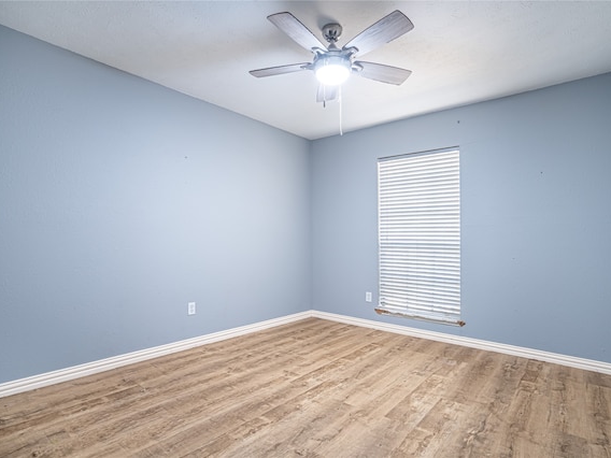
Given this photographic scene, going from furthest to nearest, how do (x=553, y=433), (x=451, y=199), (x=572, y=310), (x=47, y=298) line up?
1. (x=451, y=199)
2. (x=572, y=310)
3. (x=47, y=298)
4. (x=553, y=433)

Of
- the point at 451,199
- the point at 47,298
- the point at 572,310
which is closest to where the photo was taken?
the point at 47,298

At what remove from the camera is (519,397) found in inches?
96.1

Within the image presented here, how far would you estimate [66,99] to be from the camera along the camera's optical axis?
268cm

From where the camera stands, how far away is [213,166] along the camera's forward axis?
376 centimetres

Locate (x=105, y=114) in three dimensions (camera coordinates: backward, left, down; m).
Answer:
(-2.91, 1.74, -1.00)

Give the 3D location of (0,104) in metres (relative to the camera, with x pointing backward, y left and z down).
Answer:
(-2.37, 2.17, -0.88)

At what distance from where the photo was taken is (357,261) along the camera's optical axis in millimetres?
4569

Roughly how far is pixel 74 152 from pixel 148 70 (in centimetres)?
96

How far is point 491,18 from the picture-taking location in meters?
2.22

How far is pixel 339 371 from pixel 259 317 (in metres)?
1.57

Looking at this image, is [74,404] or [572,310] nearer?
[74,404]

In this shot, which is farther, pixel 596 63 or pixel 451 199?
pixel 451 199

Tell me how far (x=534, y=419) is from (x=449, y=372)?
2.56ft

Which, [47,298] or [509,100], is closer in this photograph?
[47,298]

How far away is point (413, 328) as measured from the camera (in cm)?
399

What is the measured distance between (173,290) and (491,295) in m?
3.26

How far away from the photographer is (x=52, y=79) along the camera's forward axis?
2.60m

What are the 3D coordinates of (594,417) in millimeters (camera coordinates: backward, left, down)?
(-2178, -1878, 1228)

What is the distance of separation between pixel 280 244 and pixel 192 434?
280 centimetres

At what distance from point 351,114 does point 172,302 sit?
289 centimetres

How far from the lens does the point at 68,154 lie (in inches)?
105

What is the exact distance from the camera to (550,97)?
10.5 ft
